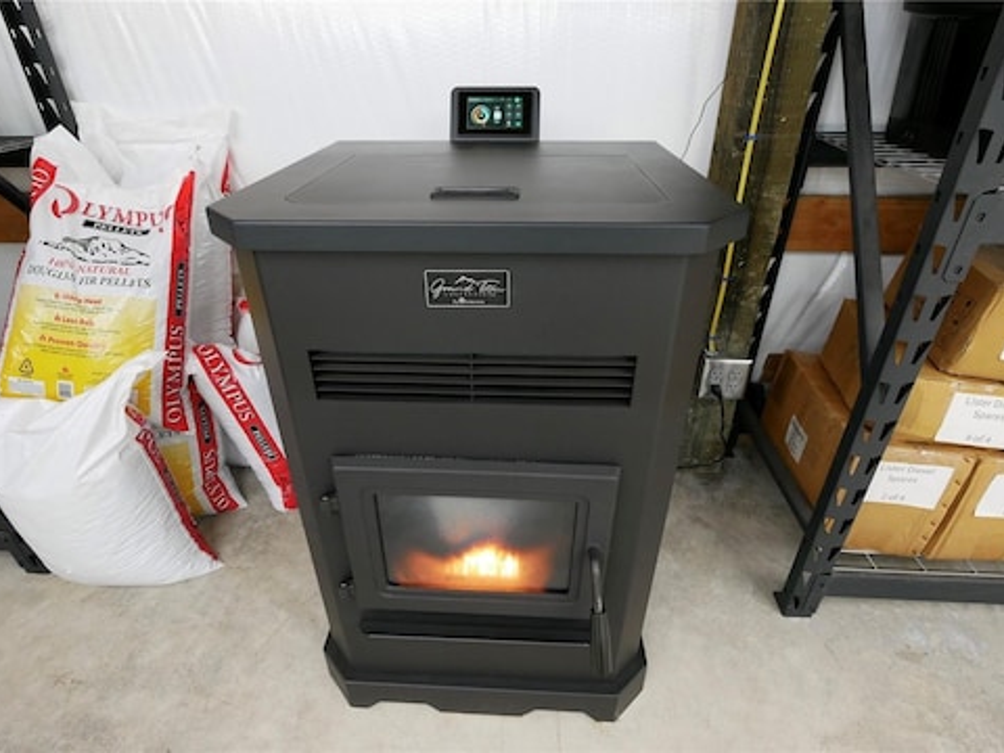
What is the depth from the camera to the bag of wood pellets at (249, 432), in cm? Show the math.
Opposite edges: (194, 344), (295, 510)
True span across the line of sight ≈ 39.0 cm
Span in pixels = √((295 - 194)² + (510 - 344)²) = 194 px
Focal length ≈ 590 px
Distance from the camera = focal length · true span / span in pixels = 590 · 39.0 / 194 = 118.6 cm
